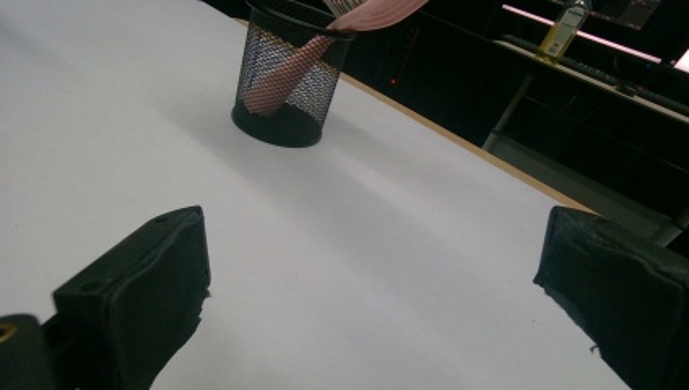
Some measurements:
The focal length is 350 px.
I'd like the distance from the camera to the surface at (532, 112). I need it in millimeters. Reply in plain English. From where the picture was taken, the surface at (532, 112) is about 1581 millimeters away.
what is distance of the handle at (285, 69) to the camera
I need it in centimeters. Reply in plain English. The handle at (285, 69) has a depth from the camera of 26.3 centimeters.
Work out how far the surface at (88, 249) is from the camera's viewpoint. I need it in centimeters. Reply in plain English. From the lens, the surface at (88, 249) is about 16.2 centimeters away.
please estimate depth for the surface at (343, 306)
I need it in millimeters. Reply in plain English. The z-distance from the camera to the surface at (343, 306) is 182 millimeters.
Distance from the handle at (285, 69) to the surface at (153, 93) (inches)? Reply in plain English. The surface at (153, 93) and the handle at (285, 69) sit about 5.0 inches from each other.
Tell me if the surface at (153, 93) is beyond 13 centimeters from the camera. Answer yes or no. Yes.
